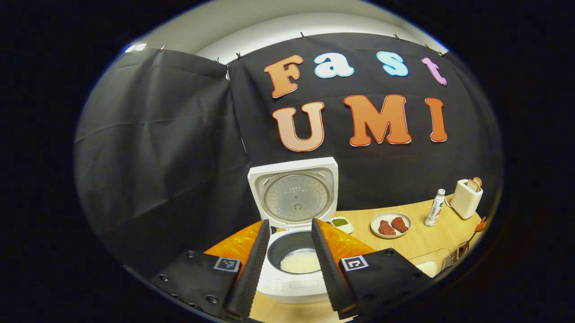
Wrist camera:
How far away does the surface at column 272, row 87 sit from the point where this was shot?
87.9 cm.
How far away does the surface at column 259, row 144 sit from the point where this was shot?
105.4 cm.
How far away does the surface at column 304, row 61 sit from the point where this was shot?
71.0 cm.
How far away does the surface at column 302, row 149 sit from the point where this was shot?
88.2 cm.
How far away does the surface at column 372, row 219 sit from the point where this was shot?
53.5 cm.
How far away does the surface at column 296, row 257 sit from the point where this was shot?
41.9 cm.
